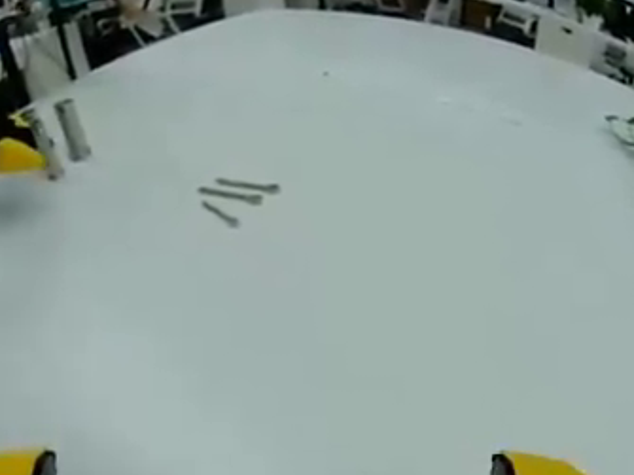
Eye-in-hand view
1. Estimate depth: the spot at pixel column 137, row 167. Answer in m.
0.335
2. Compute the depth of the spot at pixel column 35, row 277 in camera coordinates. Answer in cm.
22.9
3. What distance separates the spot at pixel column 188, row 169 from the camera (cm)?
32.7
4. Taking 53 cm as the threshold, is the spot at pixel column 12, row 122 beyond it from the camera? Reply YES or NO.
NO
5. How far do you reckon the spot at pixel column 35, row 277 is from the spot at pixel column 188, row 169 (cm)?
15.6
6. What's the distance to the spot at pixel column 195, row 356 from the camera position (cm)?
18.7
